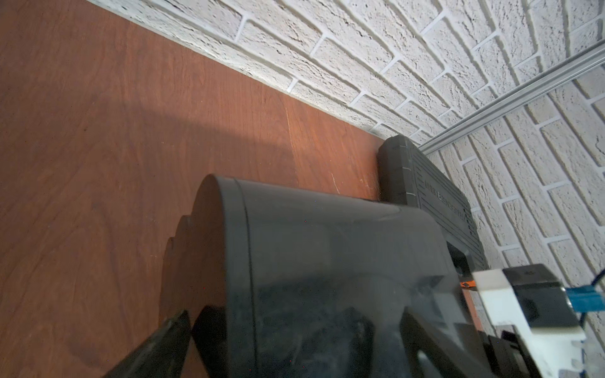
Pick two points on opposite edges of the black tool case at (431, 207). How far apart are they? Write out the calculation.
Physical size ≈ 40.4 cm
Edges: (378, 153), (487, 263)
Size in pixels = √((487 - 378)² + (263 - 153)²) = 155 px
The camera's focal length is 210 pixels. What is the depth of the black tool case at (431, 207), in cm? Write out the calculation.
Depth = focal length · physical size / size in pixels = 210 · 40.4 / 155 = 54.7 cm
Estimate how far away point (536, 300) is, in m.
0.157
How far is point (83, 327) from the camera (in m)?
0.169
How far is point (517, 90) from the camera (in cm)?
58.2
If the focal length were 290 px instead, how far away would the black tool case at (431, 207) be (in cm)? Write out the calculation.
Depth = focal length · physical size / size in pixels = 290 · 40.4 / 155 = 75.6 cm
